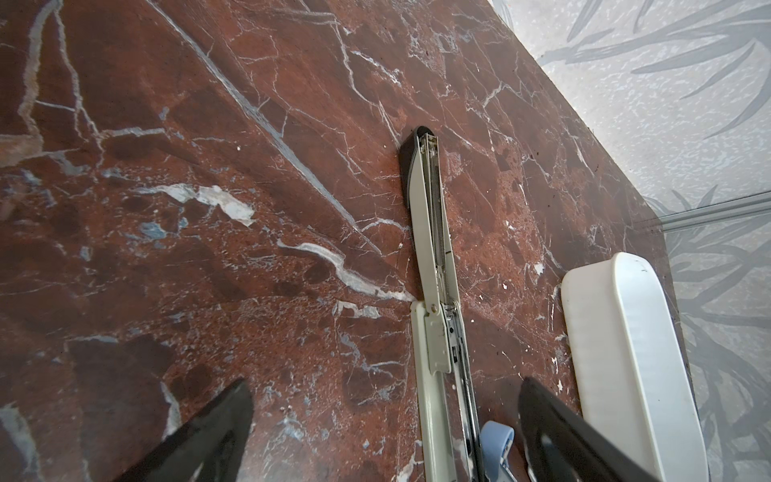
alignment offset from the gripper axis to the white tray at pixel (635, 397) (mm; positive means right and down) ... +244, +155
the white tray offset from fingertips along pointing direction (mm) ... 104
